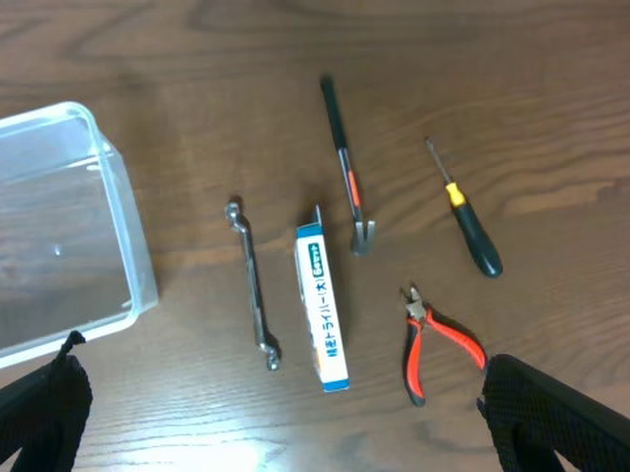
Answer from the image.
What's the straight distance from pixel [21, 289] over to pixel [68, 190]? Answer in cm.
10.7 cm.
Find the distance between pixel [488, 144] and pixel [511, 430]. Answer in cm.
40.9 cm.
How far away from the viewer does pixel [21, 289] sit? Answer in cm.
39.4 cm.
